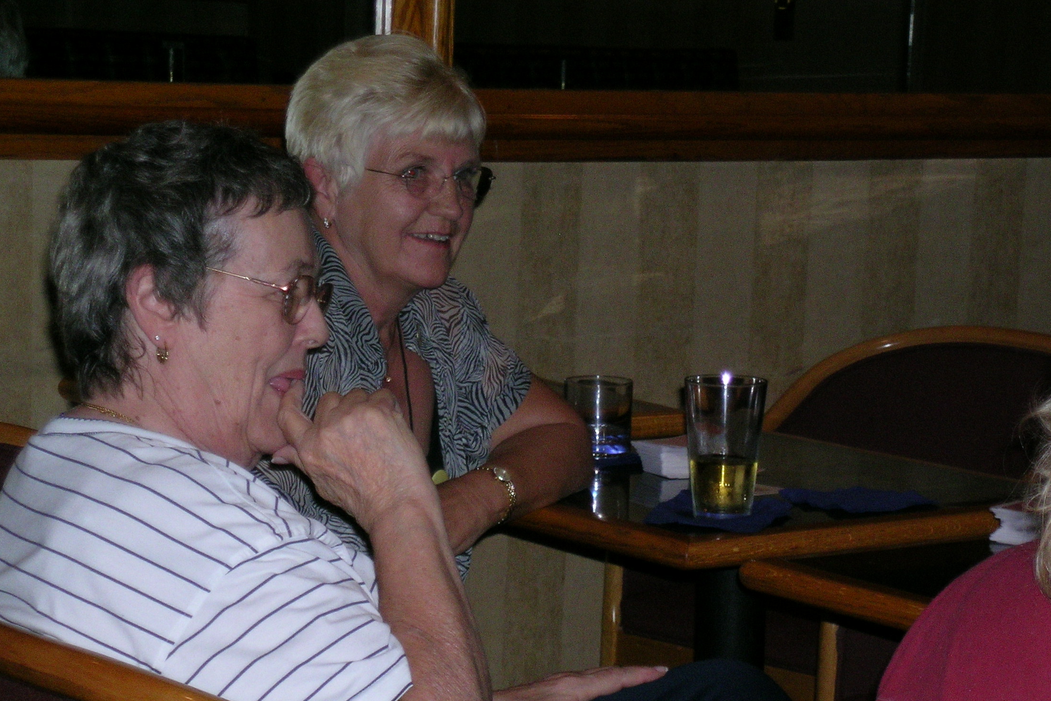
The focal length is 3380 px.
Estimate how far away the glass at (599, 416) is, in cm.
410.4
